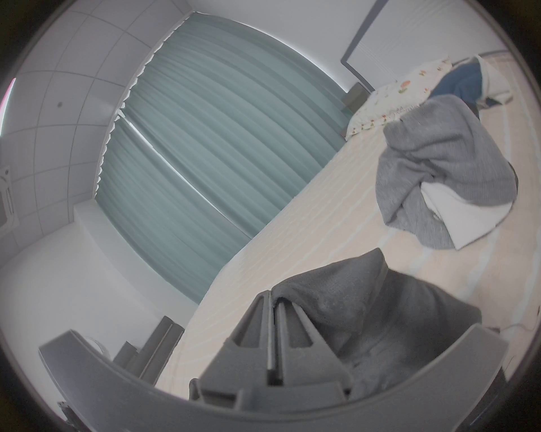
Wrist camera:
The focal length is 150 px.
Question: Along the camera's viewing axis, how much farther is the spot at column 175, row 278 than the spot at column 219, row 124?
Answer: About 68.2 cm.

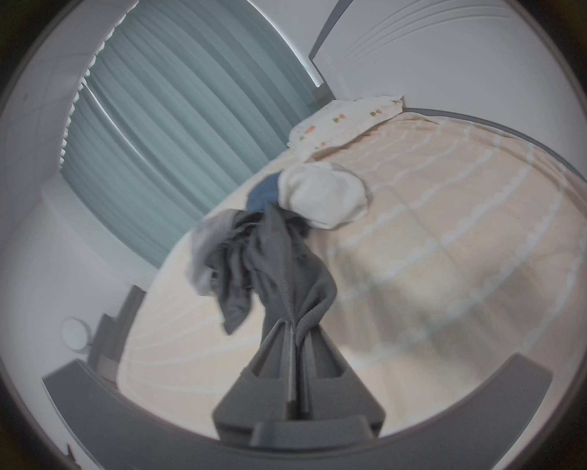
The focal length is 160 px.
Question: Along the camera's viewing axis, how much farther is the spot at column 407, row 212 than the spot at column 378, row 352?
Answer: About 7.6 cm.

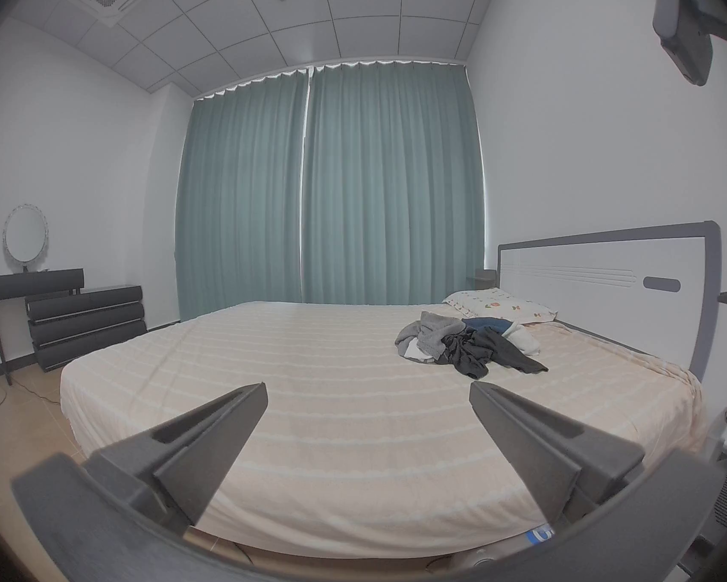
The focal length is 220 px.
Question: Along the camera's viewing axis, how much farther is the spot at column 508, row 259 than the spot at column 425, row 330?
Answer: About 65.5 cm.

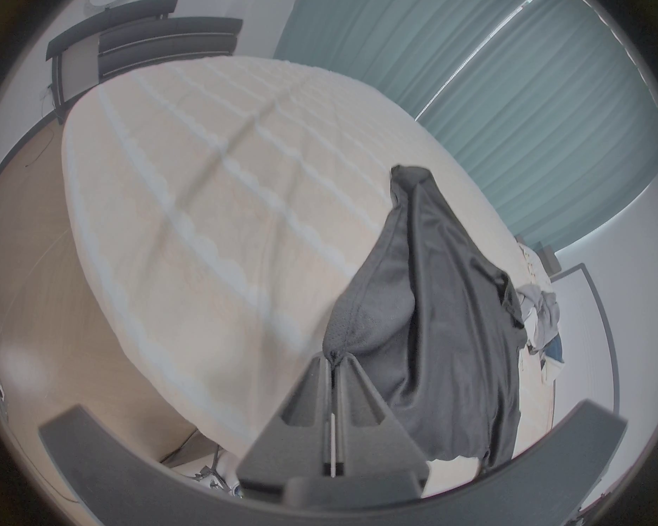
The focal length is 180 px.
Question: Along the camera's viewing axis, how much farther is the spot at column 269, row 251 than the spot at column 242, row 409?
Answer: About 5.1 cm.

